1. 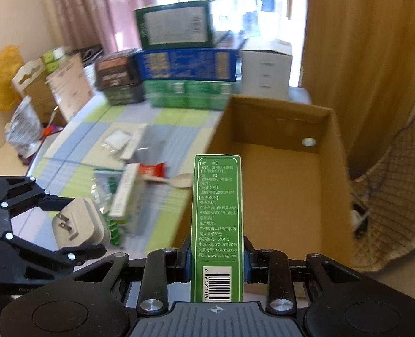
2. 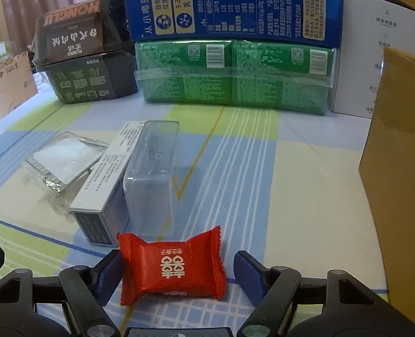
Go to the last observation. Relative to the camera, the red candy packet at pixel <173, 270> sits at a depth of 14.5 cm.
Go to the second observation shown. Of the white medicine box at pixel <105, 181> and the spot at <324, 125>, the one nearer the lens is the white medicine box at pixel <105, 181>.
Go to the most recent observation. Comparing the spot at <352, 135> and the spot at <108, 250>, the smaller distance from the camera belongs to the spot at <108, 250>.
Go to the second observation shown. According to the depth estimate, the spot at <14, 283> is 6.3 cm from the camera.
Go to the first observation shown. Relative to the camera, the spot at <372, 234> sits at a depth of 61.8 cm.
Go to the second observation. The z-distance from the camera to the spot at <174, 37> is 31.5 cm.
